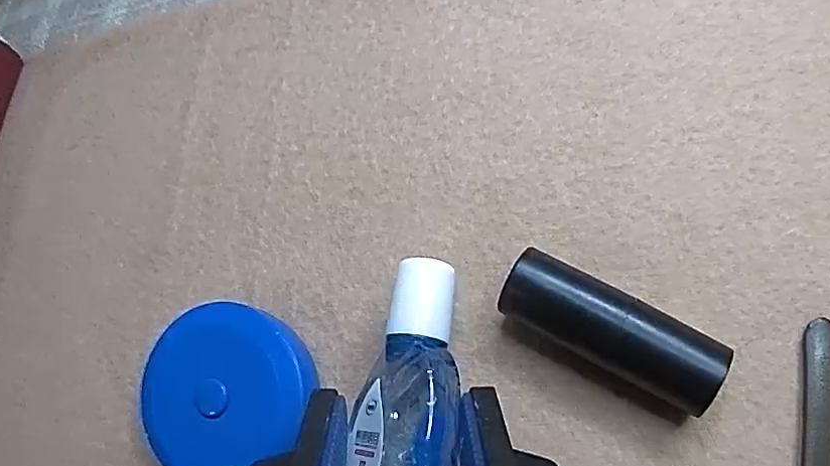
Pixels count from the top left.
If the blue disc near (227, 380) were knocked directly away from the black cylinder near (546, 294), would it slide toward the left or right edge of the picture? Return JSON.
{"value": "left"}
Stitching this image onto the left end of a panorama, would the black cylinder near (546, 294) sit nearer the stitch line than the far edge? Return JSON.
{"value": "yes"}
